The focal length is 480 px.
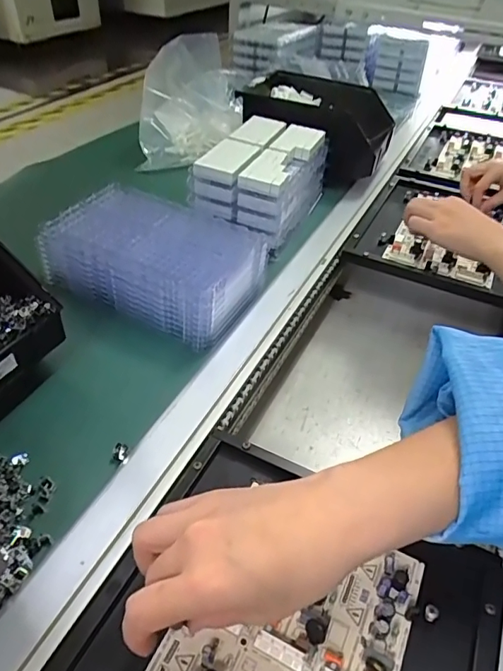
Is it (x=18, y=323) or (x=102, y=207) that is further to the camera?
(x=102, y=207)

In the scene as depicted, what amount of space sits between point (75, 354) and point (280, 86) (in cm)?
55.4

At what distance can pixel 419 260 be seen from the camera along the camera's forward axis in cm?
60.6

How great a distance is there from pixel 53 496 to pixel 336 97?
701 millimetres

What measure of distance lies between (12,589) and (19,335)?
0.607 ft

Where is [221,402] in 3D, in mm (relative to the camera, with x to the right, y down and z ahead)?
(-28, 61, 442)

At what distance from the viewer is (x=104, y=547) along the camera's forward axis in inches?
13.12

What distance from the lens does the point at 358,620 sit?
313 millimetres

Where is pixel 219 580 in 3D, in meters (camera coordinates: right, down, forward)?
(-0.016, 0.120, 0.236)

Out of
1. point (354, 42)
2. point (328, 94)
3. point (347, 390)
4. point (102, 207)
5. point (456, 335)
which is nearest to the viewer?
point (456, 335)

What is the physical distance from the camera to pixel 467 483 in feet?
0.86

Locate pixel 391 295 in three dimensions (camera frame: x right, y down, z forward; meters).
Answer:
(0.212, -0.060, 0.729)

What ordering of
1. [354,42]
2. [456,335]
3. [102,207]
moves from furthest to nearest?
[354,42] > [102,207] > [456,335]

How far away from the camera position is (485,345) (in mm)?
325

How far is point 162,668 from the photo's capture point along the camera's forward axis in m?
0.29

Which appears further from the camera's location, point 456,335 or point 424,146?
point 424,146

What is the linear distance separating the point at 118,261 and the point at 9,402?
161 mm

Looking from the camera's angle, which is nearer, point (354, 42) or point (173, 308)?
point (173, 308)

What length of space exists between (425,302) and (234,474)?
1.497 feet

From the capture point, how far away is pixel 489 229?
511 millimetres

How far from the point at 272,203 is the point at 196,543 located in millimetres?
416

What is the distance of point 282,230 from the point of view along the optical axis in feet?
1.94

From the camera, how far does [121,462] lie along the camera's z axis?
1.268 feet
